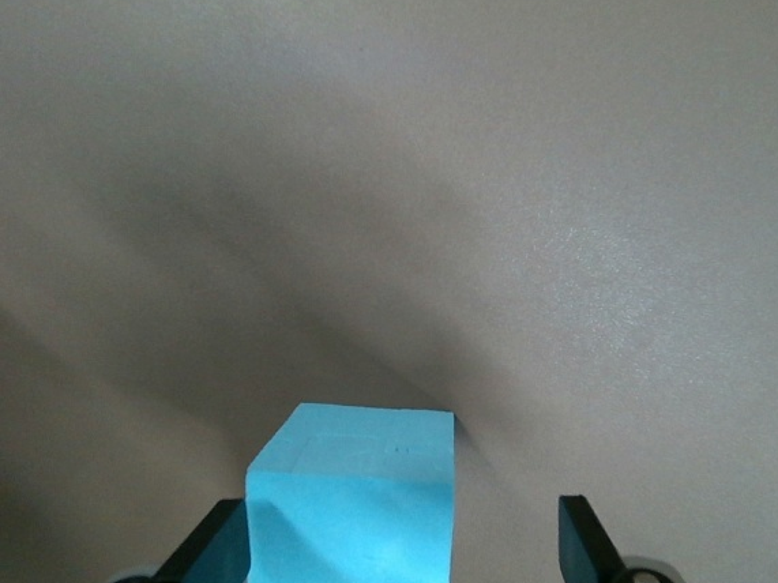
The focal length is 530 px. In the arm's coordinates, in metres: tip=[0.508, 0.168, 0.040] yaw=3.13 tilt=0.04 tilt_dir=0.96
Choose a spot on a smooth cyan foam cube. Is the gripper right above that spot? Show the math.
Smooth cyan foam cube: pixel (352, 529)
Going straight down, the gripper lands at: (404, 503)
Gap right in the picture ≈ -0.014 m
Gap up in the picture ≈ -0.001 m
Picture right, in the arm's axes = (cos(yaw), sin(yaw)) = (cos(3.13), sin(3.13)) = (-1.000, 0.012)
Picture up, in the arm's axes = (-sin(yaw), cos(yaw)) = (-0.012, -1.000)
Move = gap right * picture right + gap up * picture up = -0.014 * (-1.000, 0.012) + (-0.001) * (-0.012, -1.000) = (0.014, 0.001) m
New position = tip + move = (0.508, 0.168) + (0.014, 0.001) = (0.522, 0.169) m
Length of the move = sqrt(0.014^2 + 0.001^2) = 0.014 m
Lined up (within 0.02 m)? 0.014 < 0.02, so yes
